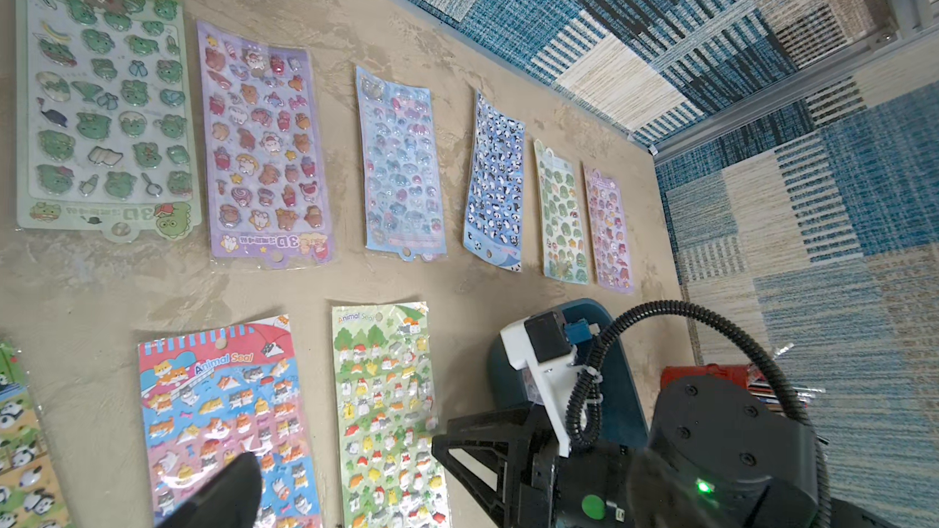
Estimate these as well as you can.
On the wrist cam picture, the green sticker sheet near (107, 168) is away from where the fingers aim, vertically, by 21 mm up.
In the pointing direction, the distance still to close between the jaws and the green sticker sheet near (107, 168) is 194 mm.
To center on the green sticker sheet near (107, 168), the arm must translate left.
Relative to the gripper, the glossy lilac sticker sheet near (404, 198) is on the left.
